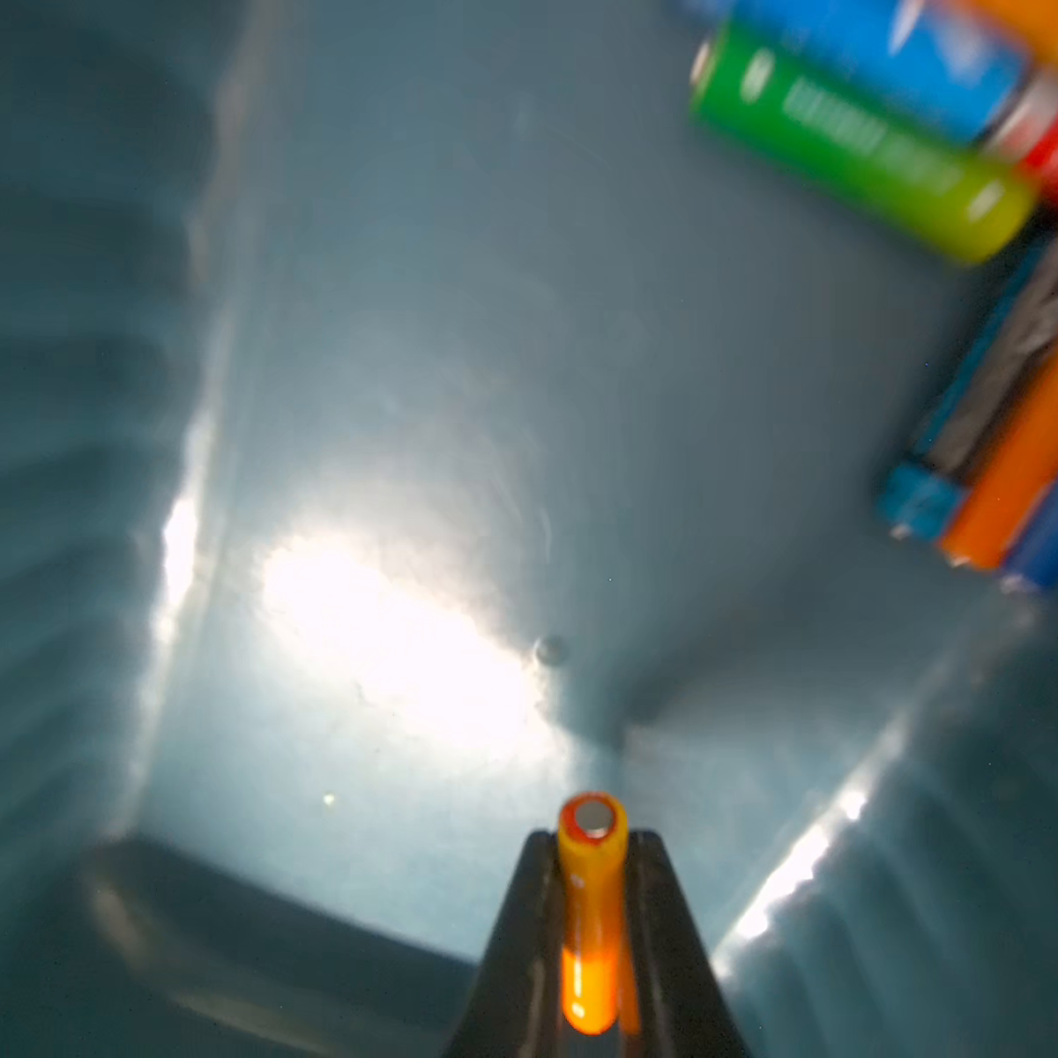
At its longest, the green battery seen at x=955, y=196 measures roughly 46 mm.
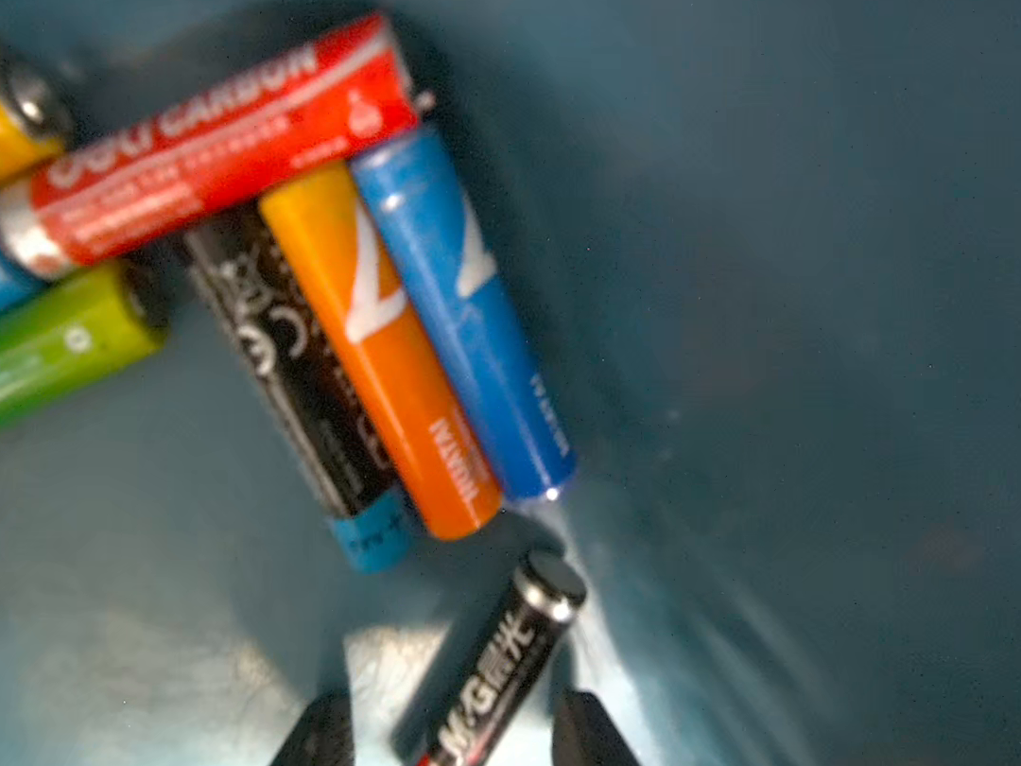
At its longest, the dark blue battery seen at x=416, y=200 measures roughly 42 mm.
